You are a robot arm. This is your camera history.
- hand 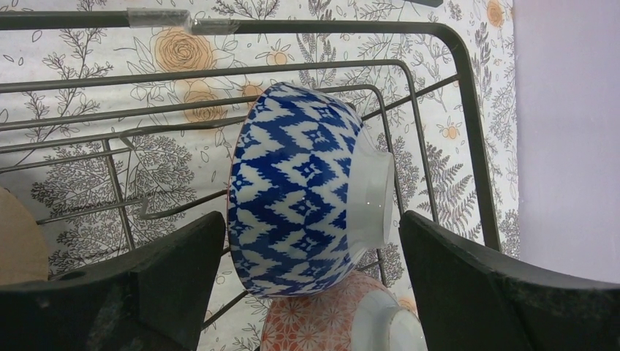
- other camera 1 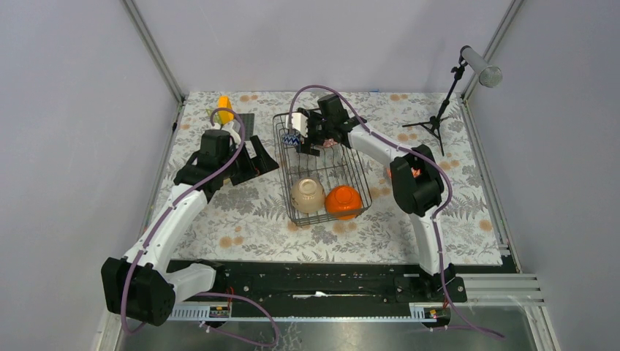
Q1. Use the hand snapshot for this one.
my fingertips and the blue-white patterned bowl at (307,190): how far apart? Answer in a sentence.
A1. The blue-white patterned bowl at (307,190) is located 3.4 centimetres from the end effector's fingertips.

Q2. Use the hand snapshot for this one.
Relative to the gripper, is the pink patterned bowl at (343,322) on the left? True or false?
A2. false

